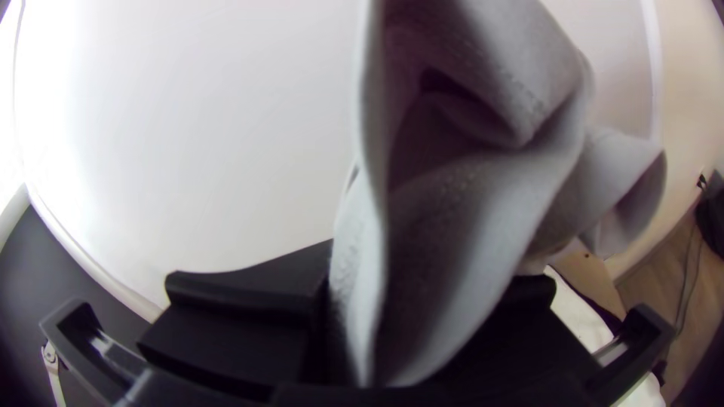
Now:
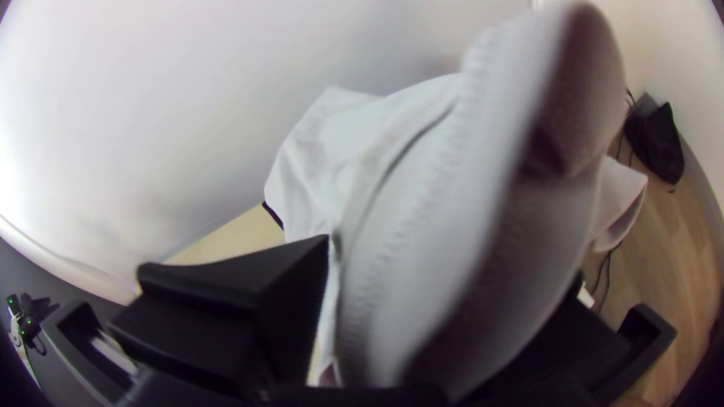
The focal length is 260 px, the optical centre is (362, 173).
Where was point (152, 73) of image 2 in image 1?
[295, 180]
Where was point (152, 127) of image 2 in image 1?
[280, 230]
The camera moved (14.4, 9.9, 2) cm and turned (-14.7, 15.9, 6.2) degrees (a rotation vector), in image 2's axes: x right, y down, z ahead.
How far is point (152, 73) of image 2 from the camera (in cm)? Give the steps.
Match in image 1: (295, 180)
Lens distortion: too large to triangulate
Estimated depth ≈ 28.7 cm
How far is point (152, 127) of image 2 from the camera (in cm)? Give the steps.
Match in image 1: (280, 230)
Lens distortion: too large to triangulate
Estimated depth ≈ 35.8 cm
